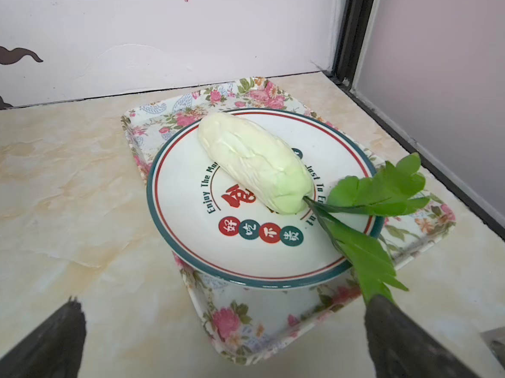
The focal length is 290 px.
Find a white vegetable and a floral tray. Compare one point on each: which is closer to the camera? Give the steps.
White vegetable: pixel (250, 153), depth ≈ 25.2 cm
Floral tray: pixel (254, 321), depth ≈ 18.8 cm
Comparison: 18.8 < 25.2
Closer to the camera: floral tray
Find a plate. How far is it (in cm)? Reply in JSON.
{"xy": [256, 248], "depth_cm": 22.7}
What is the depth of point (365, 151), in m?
0.301
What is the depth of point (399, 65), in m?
0.422
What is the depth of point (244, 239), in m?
0.234
